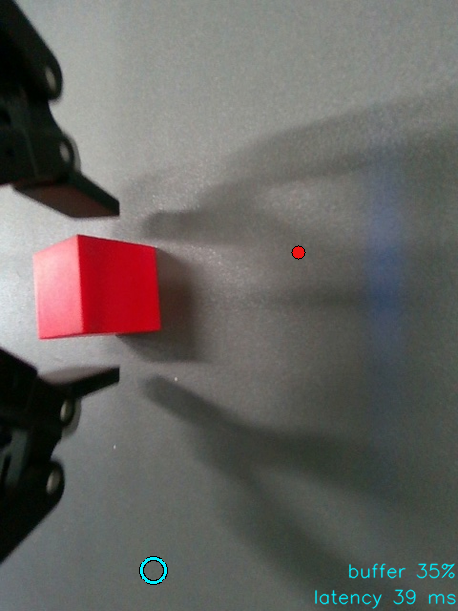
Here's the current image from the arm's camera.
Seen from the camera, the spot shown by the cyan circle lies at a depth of 15.0 cm.
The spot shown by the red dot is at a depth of 11.2 cm.
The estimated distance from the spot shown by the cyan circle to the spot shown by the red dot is 14.0 cm.
